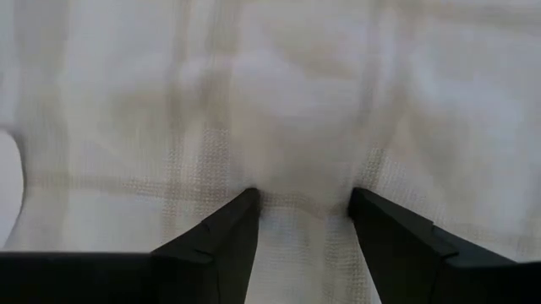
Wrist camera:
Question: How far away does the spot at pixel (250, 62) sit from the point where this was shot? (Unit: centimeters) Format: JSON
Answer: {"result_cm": 10.0}

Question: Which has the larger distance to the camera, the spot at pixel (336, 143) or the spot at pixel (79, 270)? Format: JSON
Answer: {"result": "spot at pixel (336, 143)"}

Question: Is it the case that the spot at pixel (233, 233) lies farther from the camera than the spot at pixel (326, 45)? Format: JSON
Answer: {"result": false}

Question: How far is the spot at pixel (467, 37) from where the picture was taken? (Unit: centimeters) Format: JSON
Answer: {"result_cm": 9.5}

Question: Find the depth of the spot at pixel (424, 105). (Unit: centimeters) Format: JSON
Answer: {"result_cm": 10.0}

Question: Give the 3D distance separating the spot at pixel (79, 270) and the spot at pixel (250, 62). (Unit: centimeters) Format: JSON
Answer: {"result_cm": 8.2}

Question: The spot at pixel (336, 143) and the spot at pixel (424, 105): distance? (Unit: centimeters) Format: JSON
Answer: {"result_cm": 3.5}

